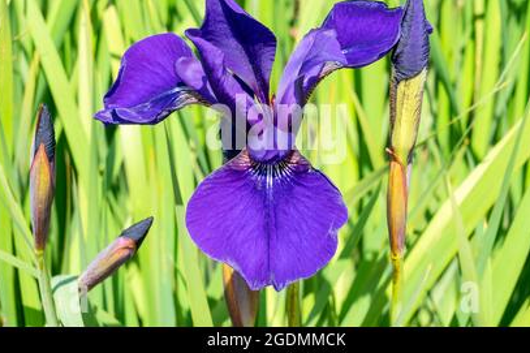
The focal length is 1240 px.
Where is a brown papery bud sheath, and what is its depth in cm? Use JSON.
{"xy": [115, 255], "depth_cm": 46.0}
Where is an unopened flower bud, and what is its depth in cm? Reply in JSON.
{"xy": [42, 177], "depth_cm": 45.3}
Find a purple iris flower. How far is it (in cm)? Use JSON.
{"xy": [265, 167], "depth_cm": 45.3}
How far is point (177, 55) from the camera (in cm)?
45.6
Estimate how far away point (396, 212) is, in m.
0.460
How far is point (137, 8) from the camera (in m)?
0.539
